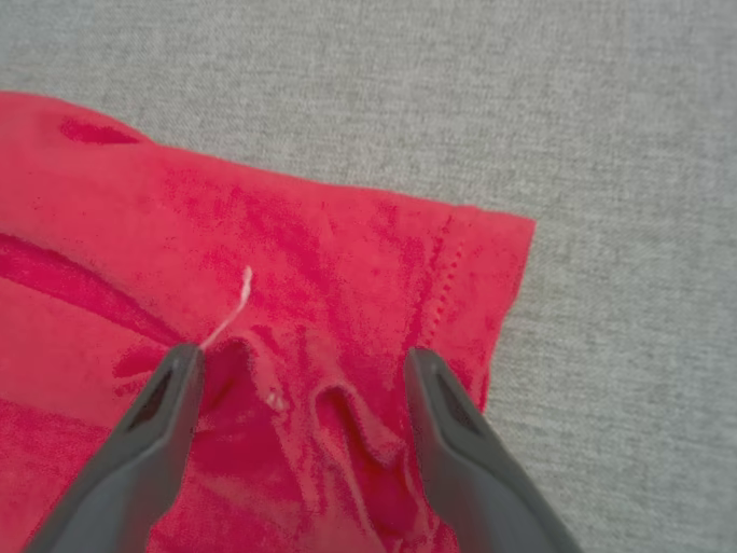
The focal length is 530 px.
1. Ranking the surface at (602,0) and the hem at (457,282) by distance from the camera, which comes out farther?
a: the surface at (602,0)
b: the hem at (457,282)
a: the surface at (602,0)
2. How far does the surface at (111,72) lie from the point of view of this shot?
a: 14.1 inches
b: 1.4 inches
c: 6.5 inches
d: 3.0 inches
c: 6.5 inches
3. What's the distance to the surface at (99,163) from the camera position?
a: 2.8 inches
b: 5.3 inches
b: 5.3 inches
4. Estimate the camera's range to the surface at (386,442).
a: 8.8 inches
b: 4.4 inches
b: 4.4 inches
